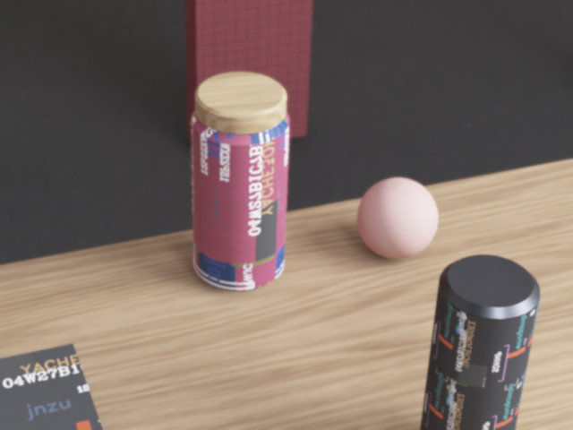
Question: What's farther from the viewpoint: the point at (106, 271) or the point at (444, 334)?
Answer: the point at (106, 271)

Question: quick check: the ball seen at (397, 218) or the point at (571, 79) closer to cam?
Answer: the ball seen at (397, 218)

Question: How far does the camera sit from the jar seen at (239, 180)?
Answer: approx. 0.8 m

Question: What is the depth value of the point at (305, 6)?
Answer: approx. 2.5 m

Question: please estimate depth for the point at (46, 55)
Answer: approx. 3.0 m

